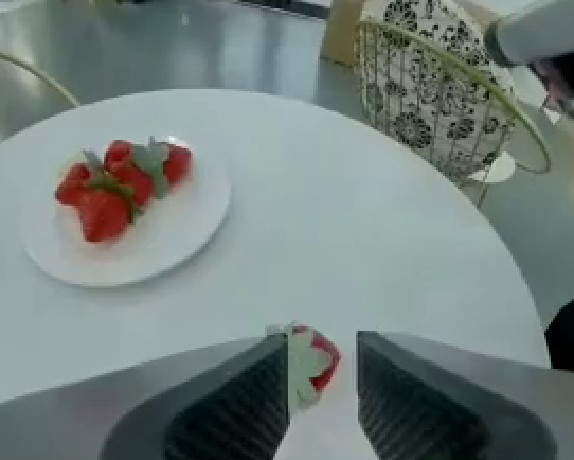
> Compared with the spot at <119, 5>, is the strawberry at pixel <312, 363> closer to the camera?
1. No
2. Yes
2.
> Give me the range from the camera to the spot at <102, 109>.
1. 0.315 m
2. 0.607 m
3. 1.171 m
1.
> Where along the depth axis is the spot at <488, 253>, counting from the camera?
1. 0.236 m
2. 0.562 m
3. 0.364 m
1.
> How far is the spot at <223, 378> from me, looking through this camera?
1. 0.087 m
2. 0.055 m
1.
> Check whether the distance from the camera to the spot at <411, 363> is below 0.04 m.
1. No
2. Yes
1.
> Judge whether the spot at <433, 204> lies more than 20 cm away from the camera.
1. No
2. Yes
2.
